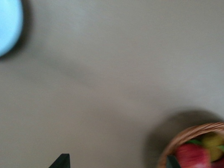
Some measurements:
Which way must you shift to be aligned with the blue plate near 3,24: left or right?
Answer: left
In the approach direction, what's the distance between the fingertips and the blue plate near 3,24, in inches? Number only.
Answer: 7.5
